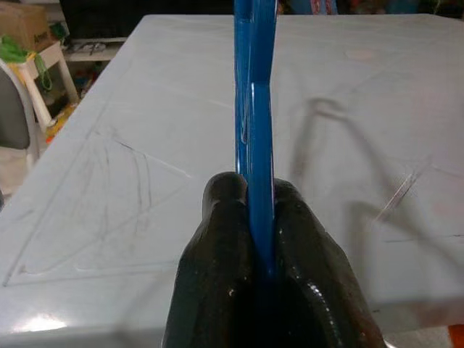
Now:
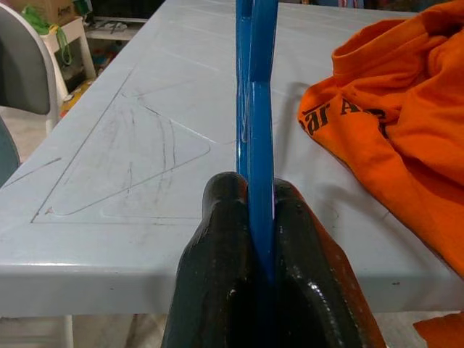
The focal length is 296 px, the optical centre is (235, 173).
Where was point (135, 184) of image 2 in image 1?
[111, 230]
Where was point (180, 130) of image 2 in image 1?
[156, 166]
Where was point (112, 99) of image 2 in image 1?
[86, 138]
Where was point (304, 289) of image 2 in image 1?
on the gripper
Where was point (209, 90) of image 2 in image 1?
[184, 117]
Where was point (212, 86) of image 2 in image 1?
[187, 113]
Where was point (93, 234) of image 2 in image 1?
[68, 292]
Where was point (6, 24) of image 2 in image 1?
out of view
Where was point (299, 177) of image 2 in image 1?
hidden
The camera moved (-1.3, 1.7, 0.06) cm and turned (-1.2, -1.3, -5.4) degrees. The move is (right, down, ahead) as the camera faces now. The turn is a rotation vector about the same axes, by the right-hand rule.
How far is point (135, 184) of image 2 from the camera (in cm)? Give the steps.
Same point in image 1: (111, 230)
Lens distortion: small
Without the rotation = (111, 230) rotated by (1.2, 1.3, 5.4) degrees = (115, 212)
Parallax in y = 212 − 184 = 28 px
Pixels from centre = 212 − 173 = 39 px
Depth = (focal length × move down − pixels from centre × move ahead) ÷ parallax = (296 × 1.7 − 39 × 0.06) ÷ 28 = (503.2 − 2.34) ÷ 28 = 500.86 ÷ 28 = 17.9 cm
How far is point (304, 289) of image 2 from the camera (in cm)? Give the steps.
Same point in image 1: it moves with the camera, so can't triangulate
Depth ≈ 5.7 cm
